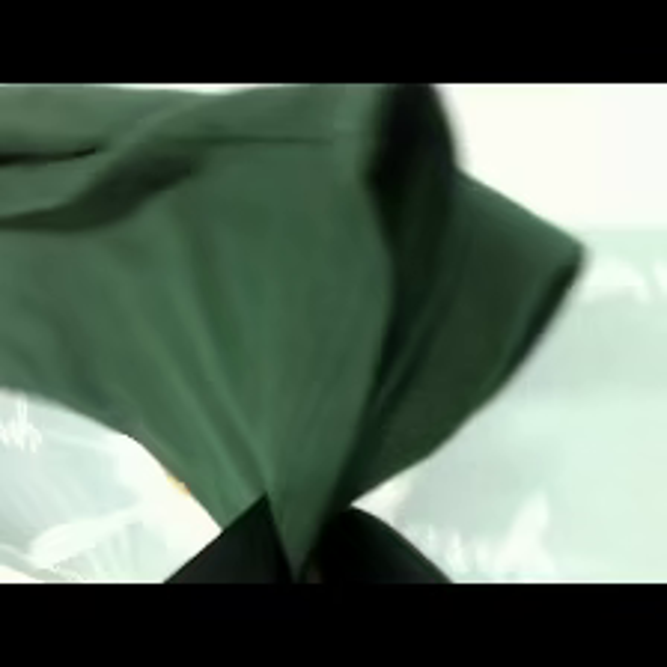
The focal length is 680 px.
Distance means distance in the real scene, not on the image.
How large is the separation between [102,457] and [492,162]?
300 millimetres

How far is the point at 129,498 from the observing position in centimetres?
43.5

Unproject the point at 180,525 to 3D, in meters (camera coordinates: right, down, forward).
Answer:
(-0.067, 0.094, 0.415)

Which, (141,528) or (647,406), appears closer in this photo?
(647,406)

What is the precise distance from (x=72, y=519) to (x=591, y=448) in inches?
14.20

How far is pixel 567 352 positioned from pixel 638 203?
0.179 feet

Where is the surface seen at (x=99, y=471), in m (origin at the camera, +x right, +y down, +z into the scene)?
(-0.122, 0.065, 0.440)

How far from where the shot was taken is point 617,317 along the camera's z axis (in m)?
0.23

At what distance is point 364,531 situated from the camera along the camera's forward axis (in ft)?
0.52

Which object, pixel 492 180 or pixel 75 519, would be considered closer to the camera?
pixel 492 180

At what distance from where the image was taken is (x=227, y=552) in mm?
140

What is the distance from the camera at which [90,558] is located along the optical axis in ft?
1.62

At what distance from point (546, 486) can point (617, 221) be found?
0.350 feet

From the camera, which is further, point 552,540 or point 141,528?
point 141,528

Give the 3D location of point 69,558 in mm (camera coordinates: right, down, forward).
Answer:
(-164, 141, 511)

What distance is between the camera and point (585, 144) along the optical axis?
21.7 centimetres

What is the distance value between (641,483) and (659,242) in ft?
0.29

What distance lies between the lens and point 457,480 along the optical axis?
29.3cm

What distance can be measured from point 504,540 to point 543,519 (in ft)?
0.07

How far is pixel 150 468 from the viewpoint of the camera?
1.341 ft

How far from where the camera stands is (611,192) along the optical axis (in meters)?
0.22
